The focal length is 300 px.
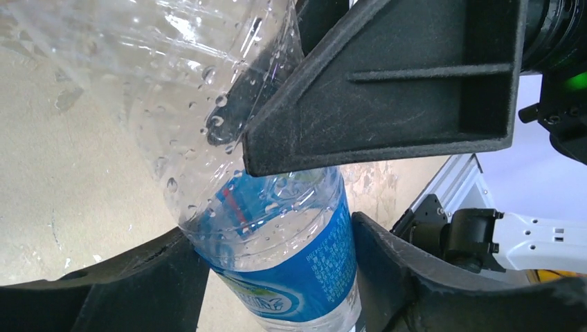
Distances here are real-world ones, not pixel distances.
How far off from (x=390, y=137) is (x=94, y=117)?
11.97 inches

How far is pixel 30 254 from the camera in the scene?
0.251 metres

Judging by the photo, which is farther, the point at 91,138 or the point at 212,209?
the point at 91,138

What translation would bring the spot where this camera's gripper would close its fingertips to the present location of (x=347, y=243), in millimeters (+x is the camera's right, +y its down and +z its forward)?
(26, 5, -35)

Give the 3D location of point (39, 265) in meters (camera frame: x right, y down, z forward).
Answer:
(-0.222, 0.083, 0.253)

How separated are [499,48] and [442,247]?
0.431 m

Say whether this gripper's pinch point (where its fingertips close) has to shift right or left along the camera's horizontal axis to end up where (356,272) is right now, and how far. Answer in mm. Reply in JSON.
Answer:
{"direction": "right", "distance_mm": 34}

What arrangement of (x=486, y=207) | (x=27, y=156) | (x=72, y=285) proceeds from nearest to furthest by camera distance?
(x=72, y=285) → (x=27, y=156) → (x=486, y=207)

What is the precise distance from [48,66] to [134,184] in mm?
132

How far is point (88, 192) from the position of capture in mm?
278

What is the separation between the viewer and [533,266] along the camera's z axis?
36.4 cm

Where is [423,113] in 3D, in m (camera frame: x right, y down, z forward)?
(0.039, -0.017, 0.091)

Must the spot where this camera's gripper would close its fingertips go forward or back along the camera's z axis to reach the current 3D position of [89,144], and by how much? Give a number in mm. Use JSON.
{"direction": "forward", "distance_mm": 135}

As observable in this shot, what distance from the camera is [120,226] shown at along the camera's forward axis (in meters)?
0.289

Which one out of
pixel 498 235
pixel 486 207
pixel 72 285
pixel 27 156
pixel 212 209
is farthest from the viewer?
pixel 486 207

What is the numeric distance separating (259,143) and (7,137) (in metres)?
0.297

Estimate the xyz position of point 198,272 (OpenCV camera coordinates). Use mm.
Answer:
(-40, 42, 121)

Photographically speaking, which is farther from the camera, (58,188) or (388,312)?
(58,188)

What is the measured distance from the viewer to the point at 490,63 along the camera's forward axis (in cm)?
8.7

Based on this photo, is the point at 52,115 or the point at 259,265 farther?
the point at 52,115

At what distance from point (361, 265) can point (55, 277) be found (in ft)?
0.914

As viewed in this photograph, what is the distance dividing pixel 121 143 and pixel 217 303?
0.653ft

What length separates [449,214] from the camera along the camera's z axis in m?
0.595

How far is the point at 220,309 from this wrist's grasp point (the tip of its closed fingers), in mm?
241

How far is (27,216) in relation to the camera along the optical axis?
0.253 meters

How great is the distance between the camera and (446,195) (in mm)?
602

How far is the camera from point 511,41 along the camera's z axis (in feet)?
0.270
